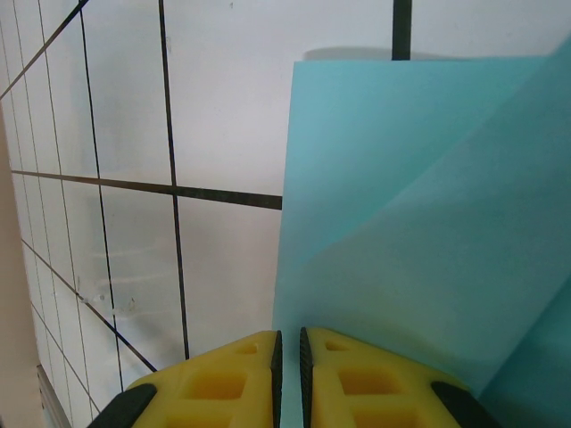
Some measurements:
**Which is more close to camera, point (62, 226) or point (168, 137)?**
point (168, 137)

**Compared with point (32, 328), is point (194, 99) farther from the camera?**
no

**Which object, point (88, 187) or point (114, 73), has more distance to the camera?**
point (88, 187)

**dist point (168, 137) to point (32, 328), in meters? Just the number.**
0.603

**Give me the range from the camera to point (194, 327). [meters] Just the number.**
0.149

